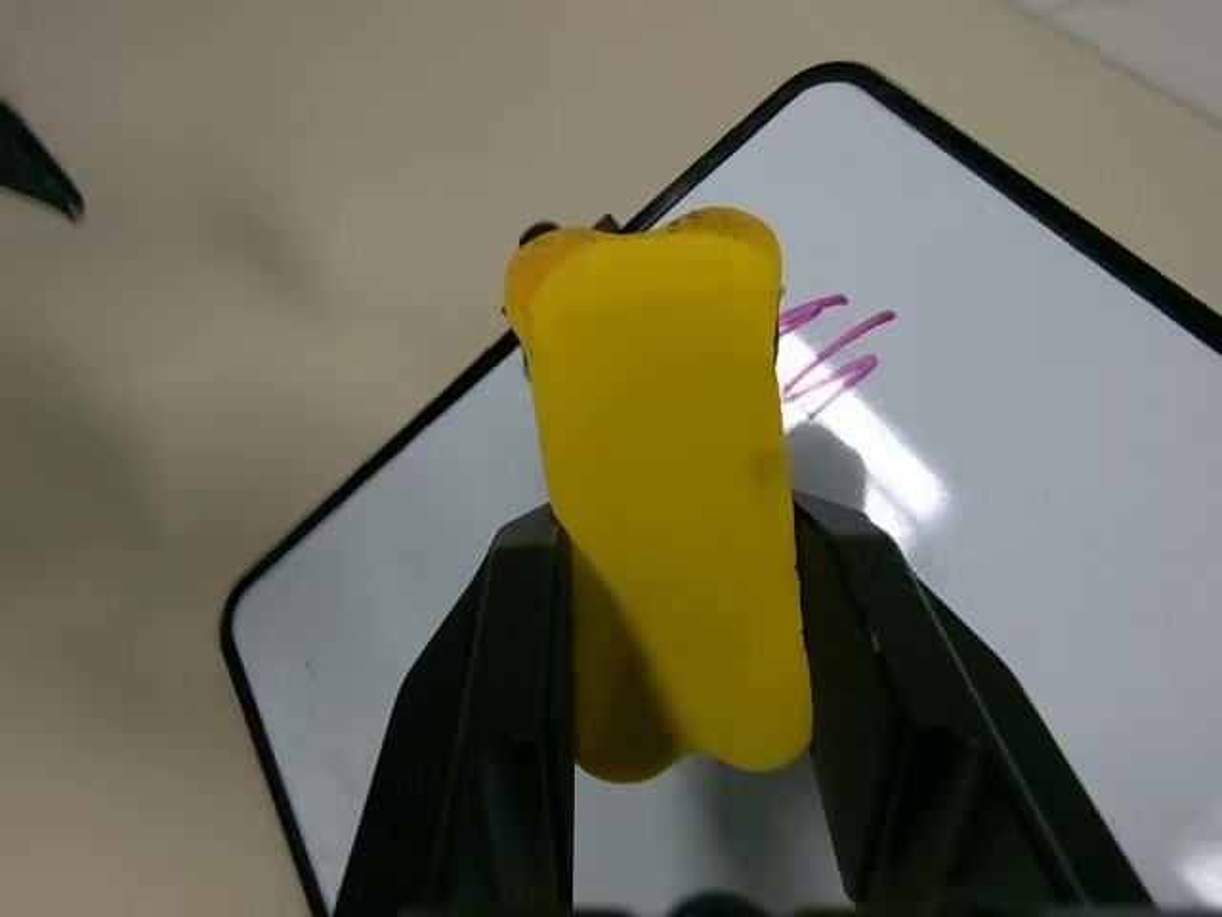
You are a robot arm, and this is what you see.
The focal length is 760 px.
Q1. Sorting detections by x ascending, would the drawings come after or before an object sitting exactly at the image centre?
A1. after

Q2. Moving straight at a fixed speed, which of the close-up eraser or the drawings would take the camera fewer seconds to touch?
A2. the close-up eraser

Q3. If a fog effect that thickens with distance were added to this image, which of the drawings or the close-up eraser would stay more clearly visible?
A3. the close-up eraser

